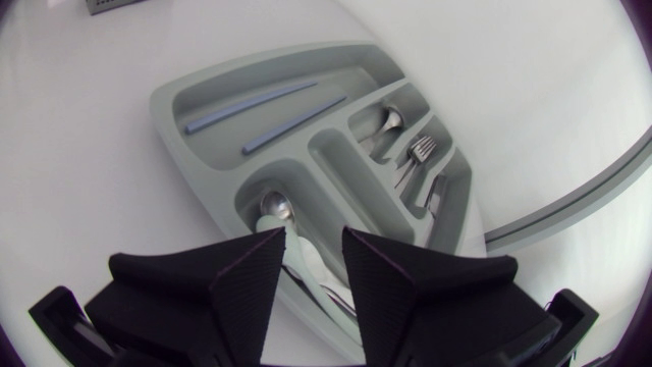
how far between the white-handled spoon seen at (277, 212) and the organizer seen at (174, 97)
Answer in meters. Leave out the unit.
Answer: 0.110
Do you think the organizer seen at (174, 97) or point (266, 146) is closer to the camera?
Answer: organizer seen at (174, 97)
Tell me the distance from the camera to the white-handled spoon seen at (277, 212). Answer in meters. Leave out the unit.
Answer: 0.160
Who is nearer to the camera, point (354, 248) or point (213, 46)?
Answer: point (354, 248)
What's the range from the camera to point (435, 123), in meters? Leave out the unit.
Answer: 0.343
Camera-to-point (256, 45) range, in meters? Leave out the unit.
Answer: 0.257
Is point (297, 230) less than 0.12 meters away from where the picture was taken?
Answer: no
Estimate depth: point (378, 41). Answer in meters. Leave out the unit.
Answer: 0.559
